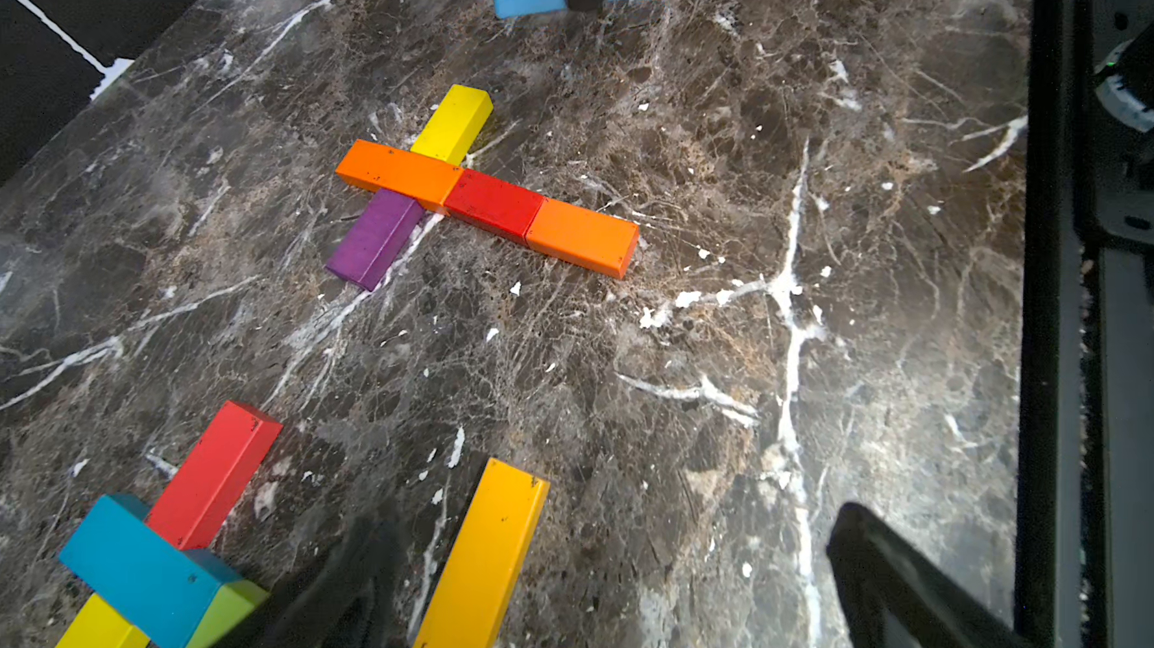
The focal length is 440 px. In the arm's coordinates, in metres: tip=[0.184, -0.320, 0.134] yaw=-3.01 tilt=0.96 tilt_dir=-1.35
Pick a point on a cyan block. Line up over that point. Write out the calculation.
Cyan block: at (140, 573)
Going straight down, the gripper lands at: (641, 523)
Error right in the picture ≈ -0.234 m
Error up in the picture ≈ -0.020 m
Picture right, in the arm's axes = (cos(yaw), sin(yaw)) = (cos(-3.01), sin(-3.01)) = (-0.991, -0.131)
Picture up, in the arm's axes = (-sin(yaw), cos(yaw)) = (0.131, -0.991)
Move = error right · picture right + error up · picture up = -0.234 · (-0.991, -0.131) + (-0.020) · (0.131, -0.991) = (0.229, 0.050) m
New position = tip + move = (0.184, -0.320) + (0.229, 0.050) = (0.413, -0.270) m
Length of the move = √(0.229² + 0.050²) = 0.234 m
Lined up to begin with (within 0.02 m)? 0.234 ≥ 0.02, so no
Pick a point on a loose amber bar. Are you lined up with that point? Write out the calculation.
Loose amber bar: at (478, 566)
Going straight down, the gripper lands at: (641, 523)
Error right in the picture ≈ -0.070 m
Error up in the picture ≈ -0.015 m
Picture right, in the arm's axes = (cos(yaw), sin(yaw)) = (cos(-3.01), sin(-3.01)) = (-0.991, -0.131)
Picture up, in the arm's axes = (-sin(yaw), cos(yaw)) = (0.131, -0.991)
Move = error right · picture right + error up · picture up = -0.070 · (-0.991, -0.131) + (-0.015) · (0.131, -0.991) = (0.067, 0.024) m
New position = tip + move = (0.184, -0.320) + (0.067, 0.024) = (0.251, -0.296) m
Length of the move = √(0.067² + 0.024²) = 0.071 m
Lined up (within 0.02 m)? 0.071 ≥ 0.02, so no
